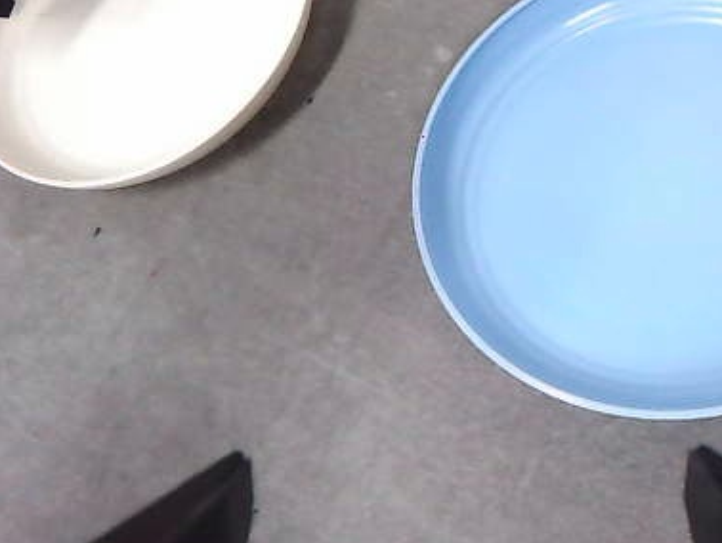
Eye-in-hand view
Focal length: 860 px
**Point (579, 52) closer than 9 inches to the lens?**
No.

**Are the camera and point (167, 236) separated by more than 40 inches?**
No.

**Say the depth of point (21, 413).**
16.5 inches.

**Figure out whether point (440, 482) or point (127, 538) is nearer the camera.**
Point (127, 538).

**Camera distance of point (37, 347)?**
16.9 inches.

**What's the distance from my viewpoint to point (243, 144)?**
16.8 inches.

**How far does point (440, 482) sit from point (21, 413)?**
8.0 inches.

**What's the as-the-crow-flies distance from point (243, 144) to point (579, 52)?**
6.6 inches.

